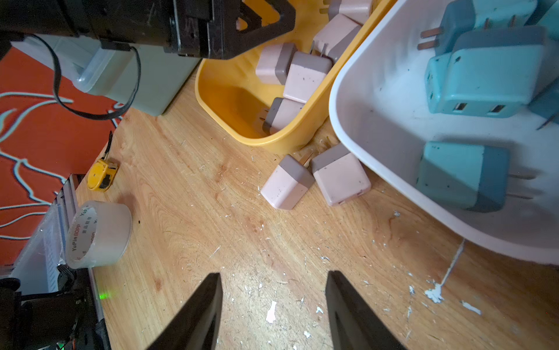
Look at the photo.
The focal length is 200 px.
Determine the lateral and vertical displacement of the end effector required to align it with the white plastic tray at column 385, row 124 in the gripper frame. To center the white plastic tray at column 385, row 124 on the tool axis, the gripper moves 108 millimeters right and 39 millimeters up.
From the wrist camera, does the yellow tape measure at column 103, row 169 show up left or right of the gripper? To line up with the yellow tape measure at column 103, row 169, the gripper must shift left.
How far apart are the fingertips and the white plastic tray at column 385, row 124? The gap between the jaw tips and the white plastic tray at column 385, row 124 is about 173 millimeters.
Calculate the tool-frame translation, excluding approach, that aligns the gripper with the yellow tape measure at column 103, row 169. In the tool frame, pointing the fingers straight at the yellow tape measure at column 103, row 169 calls for a shift of 332 millimeters left and 81 millimeters down.
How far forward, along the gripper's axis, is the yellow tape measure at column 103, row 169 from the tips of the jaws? Counting only the direction the gripper points, the yellow tape measure at column 103, row 169 is ahead of the jaw tips by 276 millimeters.
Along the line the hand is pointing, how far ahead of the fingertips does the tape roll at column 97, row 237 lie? Ignoring sideways offset, the tape roll at column 97, row 237 is ahead of the fingertips along the gripper's pointing direction by 155 millimeters.
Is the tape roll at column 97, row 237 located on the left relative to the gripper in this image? Yes
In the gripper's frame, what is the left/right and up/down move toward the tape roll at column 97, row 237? The sideways and vertical offset from the gripper's axis to the tape roll at column 97, row 237 is 263 millimeters left and 126 millimeters down.
